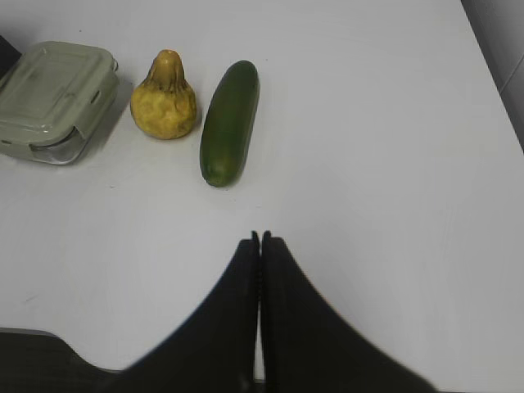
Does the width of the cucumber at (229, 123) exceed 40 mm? Yes.
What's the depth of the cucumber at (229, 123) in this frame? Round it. Around 0.41 m.
